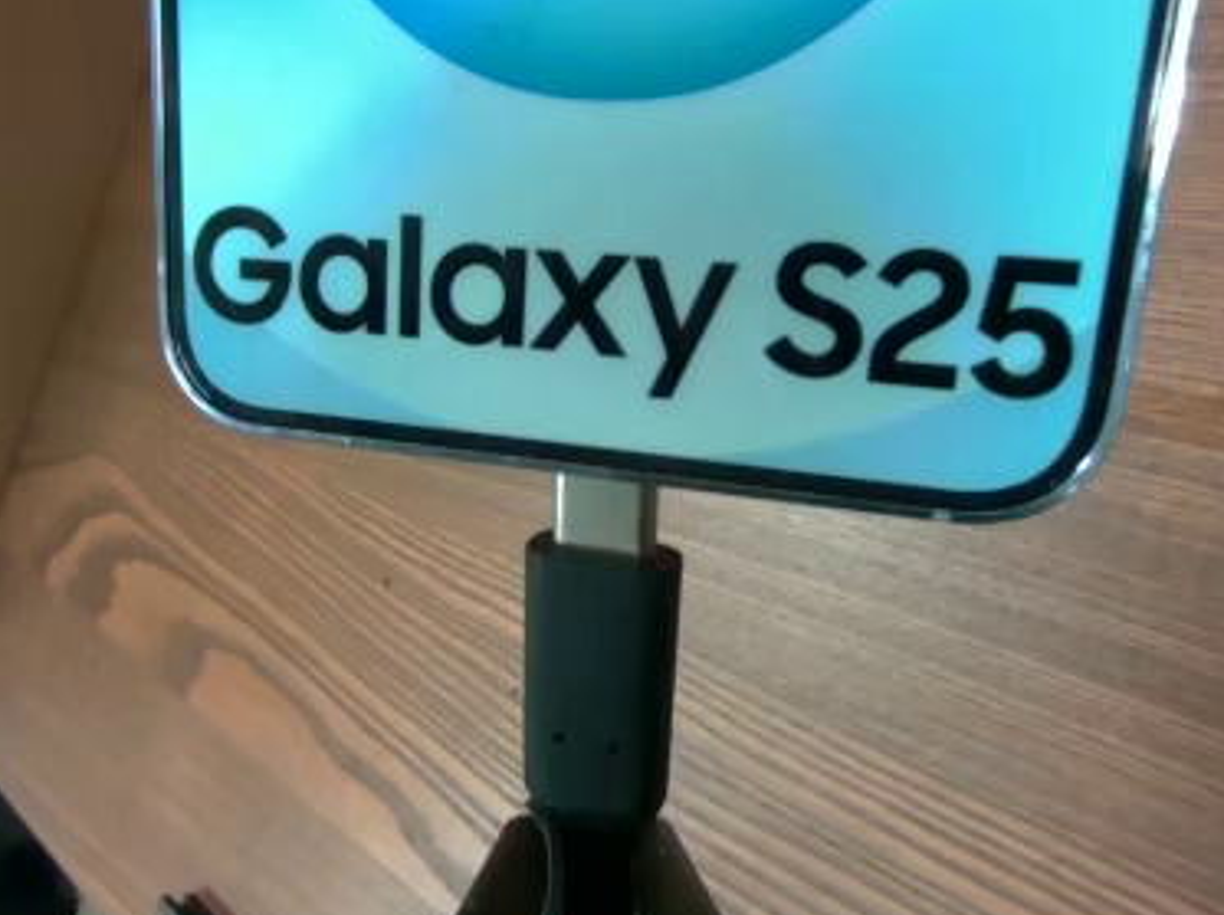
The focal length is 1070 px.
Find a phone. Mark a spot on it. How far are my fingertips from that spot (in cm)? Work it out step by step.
Where the fingertips would meet: at (591, 866), depth ~ 9.5 cm
Phone: at (664, 168), depth ~ 6.8 cm
Forward = object depth - fingertip depth = 6.8 - 9.5 = -2.7 cm
Right of the fingertips ~ 0.5 cm
Down from the fingertips ~ -5.4 cm
Straight-line distance = sqrt(forward**2 + right**2 + down**2) = sqrt((-2.7)**2 + 0.5**2 + (-5.4)**2) = 6.1 cm
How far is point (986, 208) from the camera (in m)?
0.063
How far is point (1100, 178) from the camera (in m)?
0.062
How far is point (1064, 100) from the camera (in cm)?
6.2
